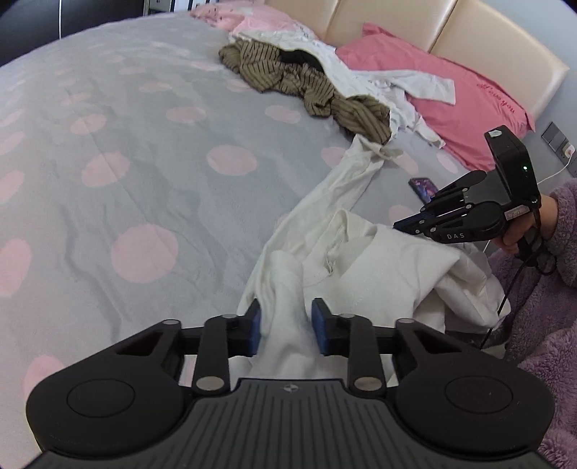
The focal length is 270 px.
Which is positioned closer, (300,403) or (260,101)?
(300,403)

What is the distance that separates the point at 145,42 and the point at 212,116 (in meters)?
0.62

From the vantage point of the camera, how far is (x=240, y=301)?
0.788 ft

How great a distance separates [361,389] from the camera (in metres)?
0.06

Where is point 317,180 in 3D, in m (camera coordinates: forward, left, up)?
(0.377, -0.039, 0.088)

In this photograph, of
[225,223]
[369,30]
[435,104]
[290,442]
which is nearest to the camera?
[290,442]

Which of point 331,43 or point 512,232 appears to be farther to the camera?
point 331,43

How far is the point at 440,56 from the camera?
0.69 metres

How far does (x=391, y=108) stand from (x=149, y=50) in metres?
0.71

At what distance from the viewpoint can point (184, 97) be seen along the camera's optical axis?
434 mm

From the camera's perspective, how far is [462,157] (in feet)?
2.00

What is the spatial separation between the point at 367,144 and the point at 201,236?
317 millimetres

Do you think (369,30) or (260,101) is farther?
(369,30)

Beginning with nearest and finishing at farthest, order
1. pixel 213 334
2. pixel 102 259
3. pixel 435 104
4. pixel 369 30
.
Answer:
pixel 213 334 → pixel 102 259 → pixel 435 104 → pixel 369 30

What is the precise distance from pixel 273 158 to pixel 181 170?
13.5 cm

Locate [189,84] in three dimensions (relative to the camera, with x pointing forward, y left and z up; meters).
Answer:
(0.470, 0.212, 0.332)

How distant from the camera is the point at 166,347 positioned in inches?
2.92

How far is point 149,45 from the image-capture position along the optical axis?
23.60 inches

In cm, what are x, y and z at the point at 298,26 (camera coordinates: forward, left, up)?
(89.5, -3.6, 93.0)

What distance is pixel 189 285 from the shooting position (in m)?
0.24

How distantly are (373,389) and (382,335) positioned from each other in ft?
0.13

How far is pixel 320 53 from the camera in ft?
1.65

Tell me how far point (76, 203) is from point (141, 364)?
0.969 ft
